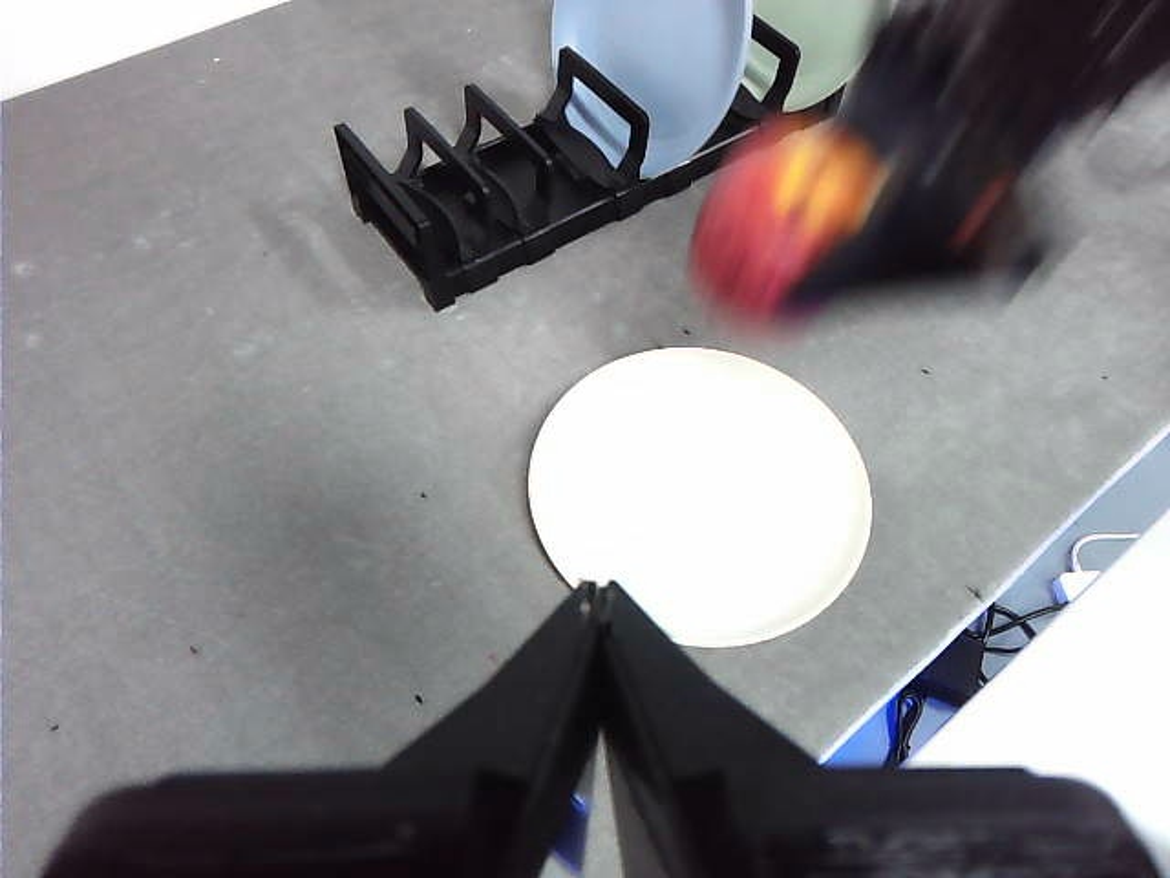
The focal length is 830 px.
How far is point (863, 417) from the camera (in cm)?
54.9
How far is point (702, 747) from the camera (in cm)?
8.1
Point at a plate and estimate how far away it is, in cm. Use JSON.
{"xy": [702, 494], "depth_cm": 50.2}
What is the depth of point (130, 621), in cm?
45.5
